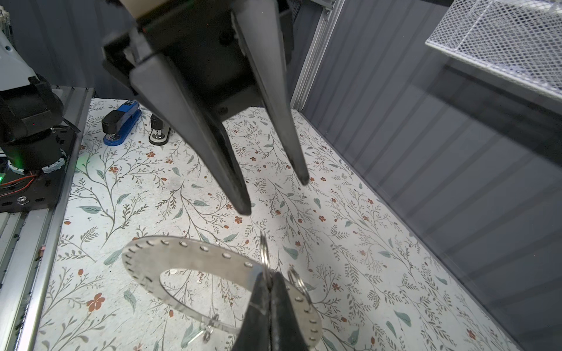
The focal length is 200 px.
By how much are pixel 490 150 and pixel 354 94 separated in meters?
0.381

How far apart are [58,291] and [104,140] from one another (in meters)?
0.299

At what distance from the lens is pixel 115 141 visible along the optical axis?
1.466ft

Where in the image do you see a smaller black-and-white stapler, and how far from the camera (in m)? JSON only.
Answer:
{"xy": [159, 132], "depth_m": 0.490}

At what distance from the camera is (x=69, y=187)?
35.2 centimetres

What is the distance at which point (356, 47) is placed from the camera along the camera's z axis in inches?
25.83

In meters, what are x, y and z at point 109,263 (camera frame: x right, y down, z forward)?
(-0.237, 0.128, 0.289)

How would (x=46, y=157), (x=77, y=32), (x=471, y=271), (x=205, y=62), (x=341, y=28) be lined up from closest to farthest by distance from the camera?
(x=205, y=62), (x=46, y=157), (x=471, y=271), (x=77, y=32), (x=341, y=28)

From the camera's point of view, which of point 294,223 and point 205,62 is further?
point 294,223

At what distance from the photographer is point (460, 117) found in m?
0.450

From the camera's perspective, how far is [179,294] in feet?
0.940

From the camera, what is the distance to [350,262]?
1.337 ft

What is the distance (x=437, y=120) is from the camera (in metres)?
0.487

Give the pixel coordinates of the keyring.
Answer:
[195,254]

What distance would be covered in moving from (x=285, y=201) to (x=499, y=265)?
47.2 centimetres

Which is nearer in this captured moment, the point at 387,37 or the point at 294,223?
the point at 294,223

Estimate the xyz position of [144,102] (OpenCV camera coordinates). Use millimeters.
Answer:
(-61, -31, 96)

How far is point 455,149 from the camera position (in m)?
0.462

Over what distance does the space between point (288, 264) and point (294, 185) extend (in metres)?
0.206

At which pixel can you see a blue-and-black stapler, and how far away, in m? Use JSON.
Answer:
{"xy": [121, 126], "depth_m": 0.467}
